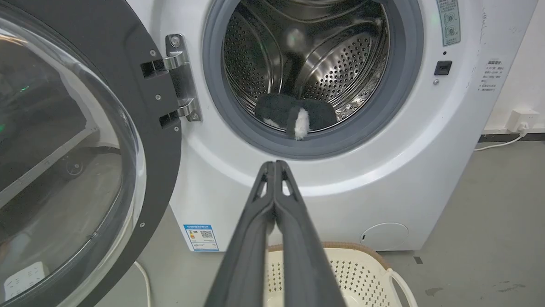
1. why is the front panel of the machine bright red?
the front panel is actually white, not red.
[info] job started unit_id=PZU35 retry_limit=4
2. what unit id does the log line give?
the unit id in the log line is PZU35.
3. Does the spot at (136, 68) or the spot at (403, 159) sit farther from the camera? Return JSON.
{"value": "spot at (403, 159)"}
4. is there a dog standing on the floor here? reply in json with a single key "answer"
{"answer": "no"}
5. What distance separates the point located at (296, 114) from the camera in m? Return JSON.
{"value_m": 0.500}
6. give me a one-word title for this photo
laundry
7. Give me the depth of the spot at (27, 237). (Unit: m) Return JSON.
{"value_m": 0.255}
